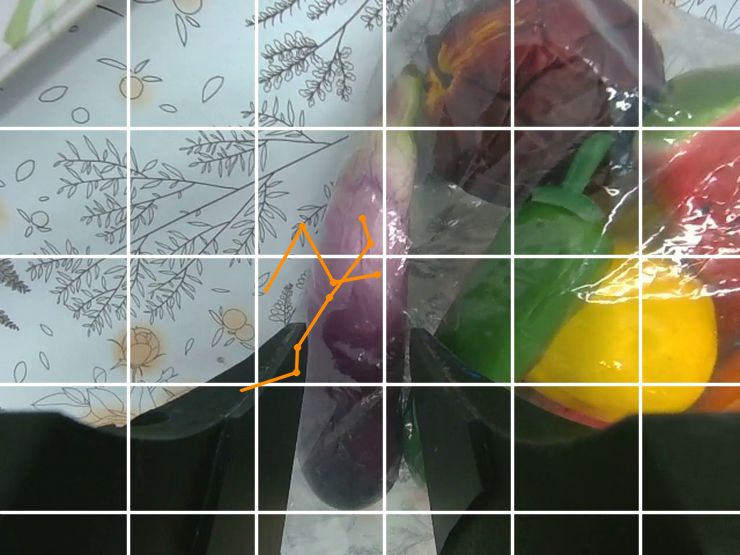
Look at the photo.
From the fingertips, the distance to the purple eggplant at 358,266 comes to 1 in.
